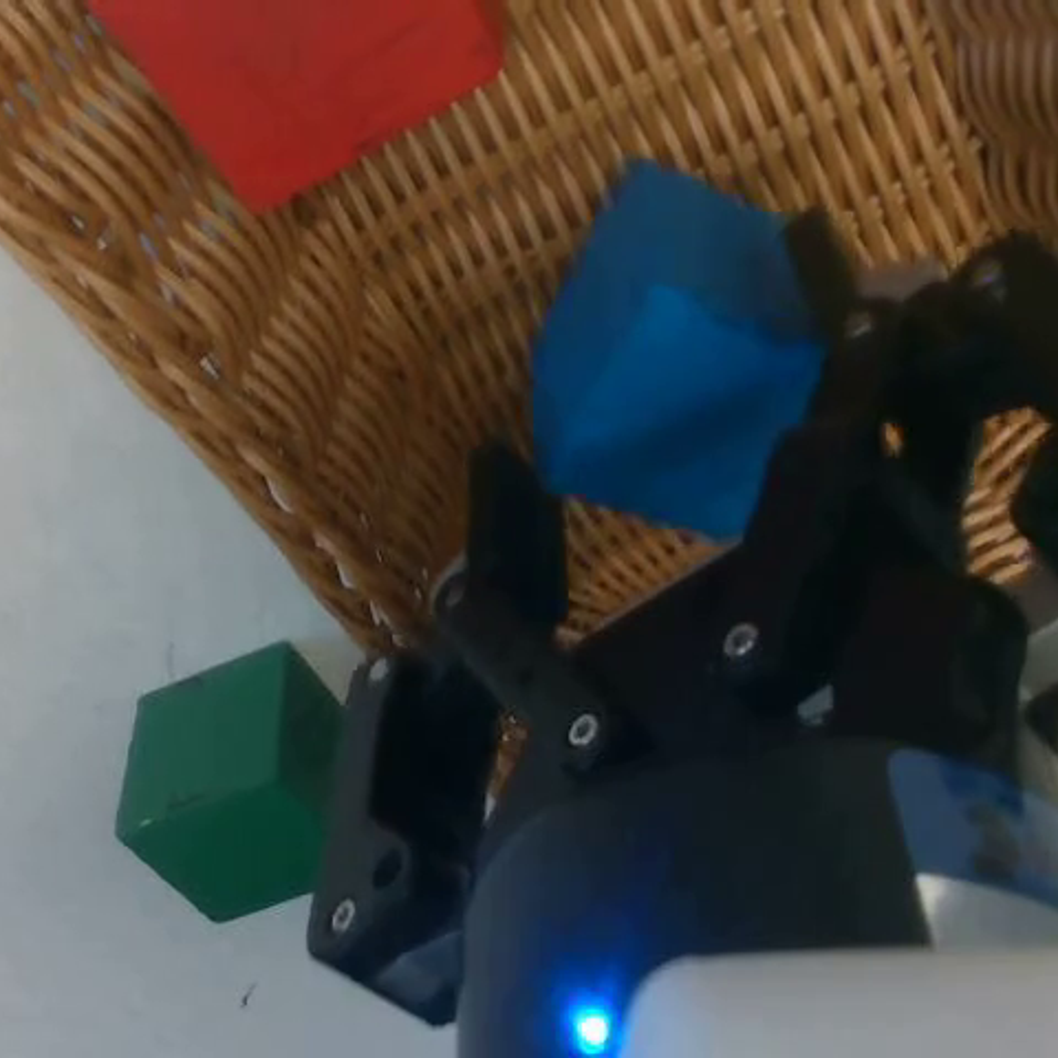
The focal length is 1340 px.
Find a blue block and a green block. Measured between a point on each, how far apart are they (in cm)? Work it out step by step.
Blue block: pixel (679, 358), depth ≈ 22.3 cm
Green block: pixel (223, 803), depth ≈ 34.9 cm
Difference in the image plane ≈ 14.0 cm
Depth difference = 34.9 − 22.3 = 12.6 cm
Distance = √(difference in the image plane² + depth difference²) = √(14.0² + 12.6²) = 18.8 cm
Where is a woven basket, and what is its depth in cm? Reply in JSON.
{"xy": [331, 342], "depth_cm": 28.2}
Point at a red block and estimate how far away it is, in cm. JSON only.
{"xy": [287, 89], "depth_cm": 20.7}
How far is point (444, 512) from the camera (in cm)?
31.0
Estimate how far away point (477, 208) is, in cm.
28.0
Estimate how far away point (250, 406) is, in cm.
26.0
